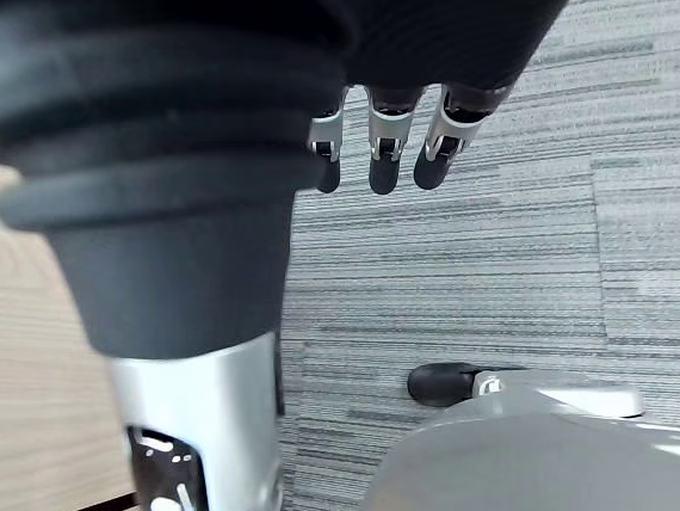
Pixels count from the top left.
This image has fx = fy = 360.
Does the surface at (418, 492) appear closer to the camera than the surface at (317, 346) in this picture? Return a boolean.
true

Judging from the image, how far is the surface at (22, 500) from the surface at (317, 346)?
roughly 42.7 cm

As seen in the photo, which lies farther from the camera: the surface at (28, 168) or the surface at (22, 500)?
the surface at (22, 500)

